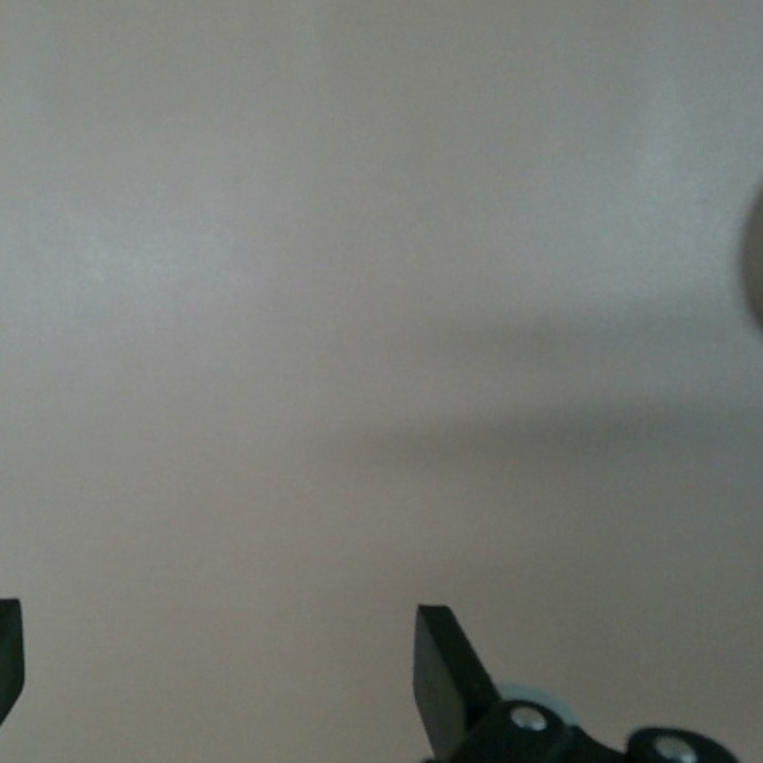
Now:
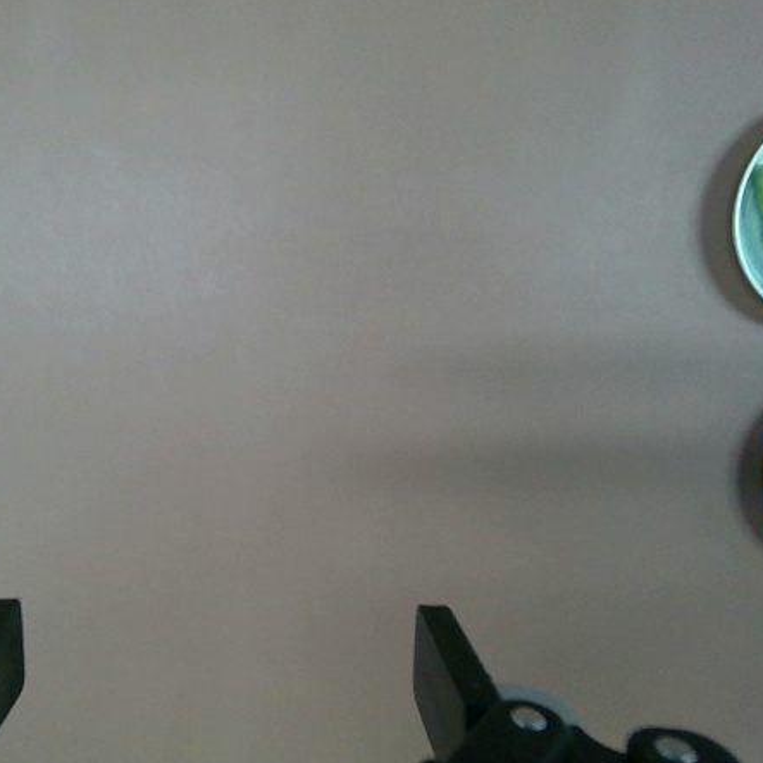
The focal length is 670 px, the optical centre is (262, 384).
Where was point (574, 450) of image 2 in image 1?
[613, 525]
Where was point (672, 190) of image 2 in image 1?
[708, 232]
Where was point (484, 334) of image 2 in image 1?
[505, 403]
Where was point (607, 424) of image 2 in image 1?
[648, 494]
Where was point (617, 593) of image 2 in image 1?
[672, 680]
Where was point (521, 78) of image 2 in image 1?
[529, 119]
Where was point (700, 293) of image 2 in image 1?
[746, 345]
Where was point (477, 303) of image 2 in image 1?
[496, 369]
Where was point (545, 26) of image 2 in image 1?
[553, 61]
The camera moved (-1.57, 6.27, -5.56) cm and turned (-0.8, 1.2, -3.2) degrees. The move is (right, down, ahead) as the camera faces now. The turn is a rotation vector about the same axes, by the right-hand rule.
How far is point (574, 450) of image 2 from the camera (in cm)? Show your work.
In image 1: (613, 525)
Lens distortion: small
Without the rotation = (613, 525) rotated by (0.8, -1.2, 3.2) degrees = (586, 533)
Shift in y = 533 - 450 = 83 px
Pixels from centre = 533 - 384 = 149 px
Depth = (focal length · move down - pixels from centre · move ahead) / shift = (670 · 6.27 - 149 · (-5.56)) / 83 = (4200.9 - (-828.44)) / 83 = 5029.34 / 83 = 60.6 cm
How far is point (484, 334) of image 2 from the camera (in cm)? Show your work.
In image 1: (505, 403)
Lens distortion: small
Without the rotation = (505, 403) rotated by (0.8, -1.2, 3.2) degrees = (488, 407)
Shift in y = 407 - 334 = 73 px
Pixels from centre = 407 - 384 = 23 px
Depth = (focal length · move down - pixels from centre · move ahead) / shift = (670 · 6.27 - 23 · (-5.56)) / 73 = (4200.9 - (-127.88)) / 73 = 4328.78 / 73 = 59.3 cm
